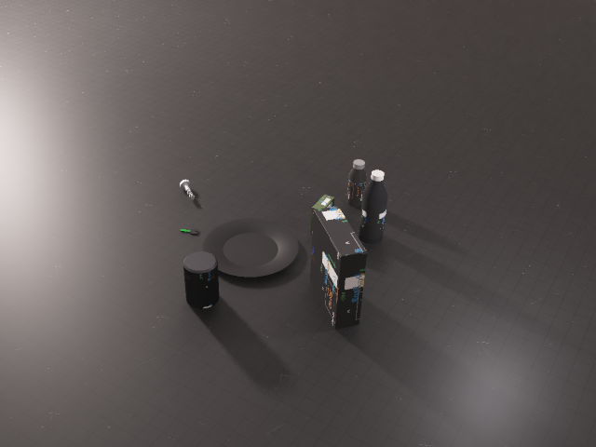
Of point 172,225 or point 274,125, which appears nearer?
point 172,225

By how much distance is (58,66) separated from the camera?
8.503 ft

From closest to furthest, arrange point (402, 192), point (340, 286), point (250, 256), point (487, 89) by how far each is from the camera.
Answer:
1. point (340, 286)
2. point (250, 256)
3. point (402, 192)
4. point (487, 89)

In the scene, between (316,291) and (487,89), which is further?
(487,89)

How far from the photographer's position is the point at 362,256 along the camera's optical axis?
144.1 cm

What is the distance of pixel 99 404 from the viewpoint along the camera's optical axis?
1.359 meters

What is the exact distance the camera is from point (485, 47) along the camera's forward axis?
9.408 feet

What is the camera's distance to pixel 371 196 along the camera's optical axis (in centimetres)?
171.5

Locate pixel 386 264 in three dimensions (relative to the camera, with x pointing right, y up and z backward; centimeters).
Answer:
(21.3, -10.0, -172.6)

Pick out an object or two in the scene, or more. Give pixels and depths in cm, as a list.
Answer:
- bottle [357, 183]: 187.8 cm

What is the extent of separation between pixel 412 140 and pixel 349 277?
0.887 metres

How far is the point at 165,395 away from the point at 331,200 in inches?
26.28

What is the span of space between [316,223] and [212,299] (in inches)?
11.12

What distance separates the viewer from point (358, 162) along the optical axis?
6.120ft

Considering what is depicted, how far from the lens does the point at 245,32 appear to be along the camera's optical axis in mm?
2918

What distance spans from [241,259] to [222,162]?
46.0 centimetres

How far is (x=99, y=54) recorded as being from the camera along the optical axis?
269.1 centimetres

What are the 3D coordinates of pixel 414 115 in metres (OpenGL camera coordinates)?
(0.387, 0.360, -2.368)
